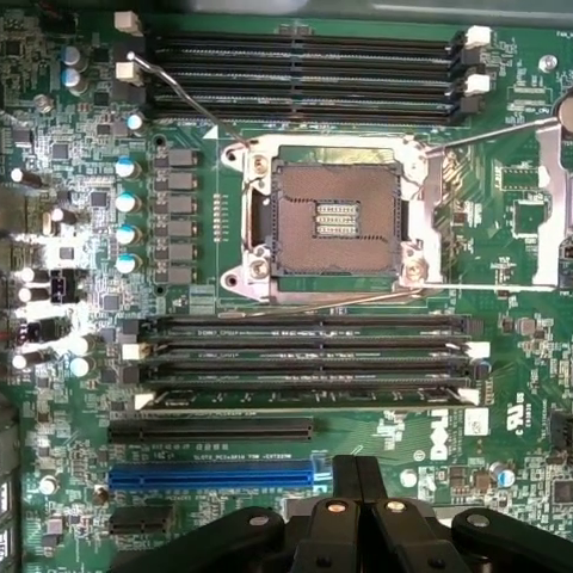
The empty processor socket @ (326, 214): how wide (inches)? That'd be about 2.2in.
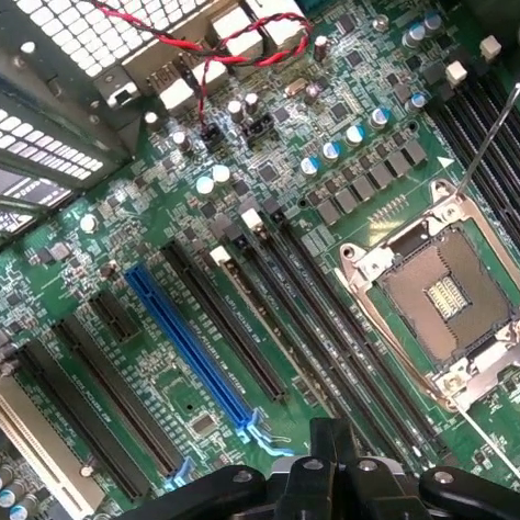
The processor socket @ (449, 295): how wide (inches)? That'd be about 3.0in.
